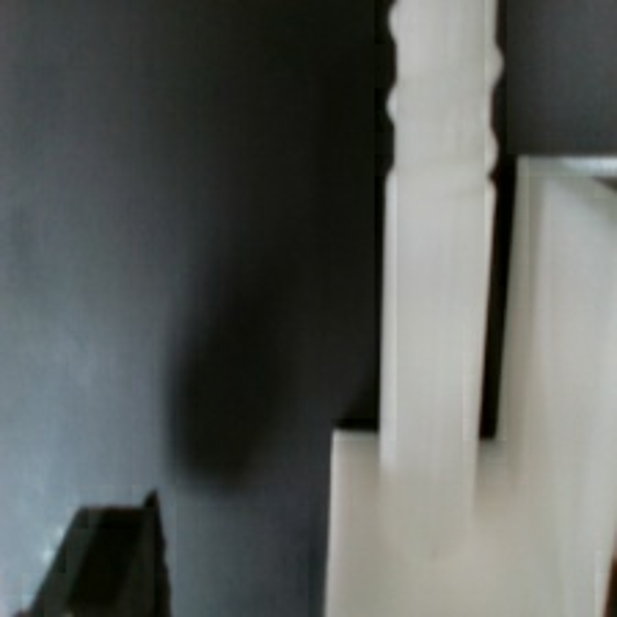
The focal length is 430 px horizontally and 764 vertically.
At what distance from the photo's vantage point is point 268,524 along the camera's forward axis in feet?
0.30

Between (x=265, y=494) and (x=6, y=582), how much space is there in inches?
2.46

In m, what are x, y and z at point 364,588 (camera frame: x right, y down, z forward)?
(0.008, 0.023, 0.064)

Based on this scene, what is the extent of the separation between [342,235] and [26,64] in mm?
59

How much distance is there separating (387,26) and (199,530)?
6.8 cm

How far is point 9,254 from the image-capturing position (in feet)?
0.28

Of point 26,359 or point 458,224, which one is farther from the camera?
point 26,359

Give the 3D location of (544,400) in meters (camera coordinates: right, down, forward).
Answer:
(0.036, 0.009, 0.069)

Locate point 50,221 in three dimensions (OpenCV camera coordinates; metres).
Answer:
(-0.050, -0.009, 0.083)

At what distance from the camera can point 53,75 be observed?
0.08 m

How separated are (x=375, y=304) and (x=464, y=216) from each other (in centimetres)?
2.4

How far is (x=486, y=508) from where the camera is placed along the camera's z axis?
0.07 metres

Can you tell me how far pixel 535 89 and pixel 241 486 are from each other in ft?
0.23

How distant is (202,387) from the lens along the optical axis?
0.09m

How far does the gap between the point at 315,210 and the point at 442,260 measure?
0.03 metres

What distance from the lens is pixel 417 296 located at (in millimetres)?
64

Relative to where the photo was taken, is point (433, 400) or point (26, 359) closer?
point (433, 400)

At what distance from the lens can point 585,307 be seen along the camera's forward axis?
5.9 centimetres

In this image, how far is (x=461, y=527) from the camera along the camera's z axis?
6.9 cm

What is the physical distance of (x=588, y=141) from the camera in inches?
2.92

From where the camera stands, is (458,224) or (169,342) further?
(169,342)
